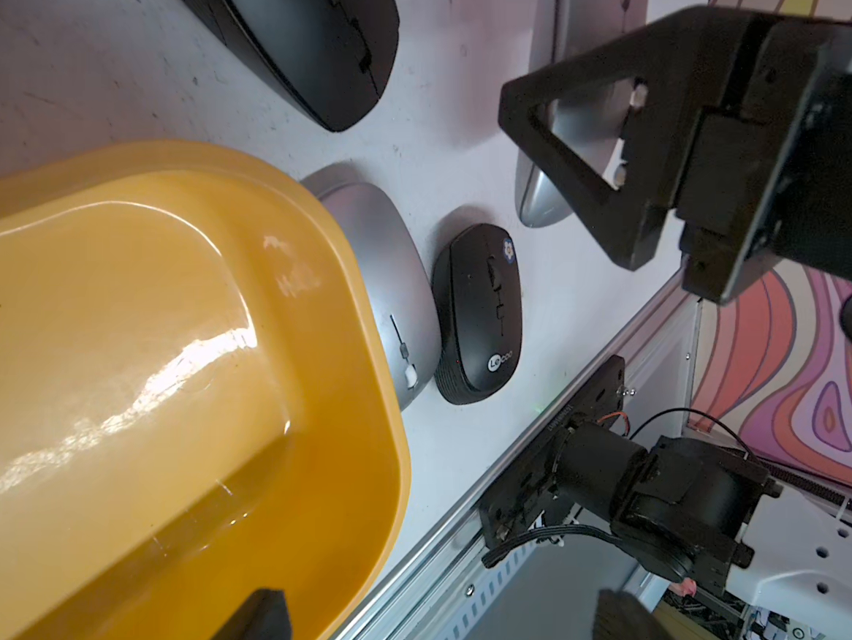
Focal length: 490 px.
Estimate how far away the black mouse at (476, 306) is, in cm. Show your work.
Real size: about 8.9 cm
Edges: (476, 225), (478, 399)
Size in the image = sqrt((478 - 476)^2 + (399 - 225)^2) = 174 px
Depth = focal length * real size / size in the image = 490 * 8.9 / 174 = 25.1 cm
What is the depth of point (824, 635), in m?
0.297
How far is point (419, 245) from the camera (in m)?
0.245
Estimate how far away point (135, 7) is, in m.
0.140
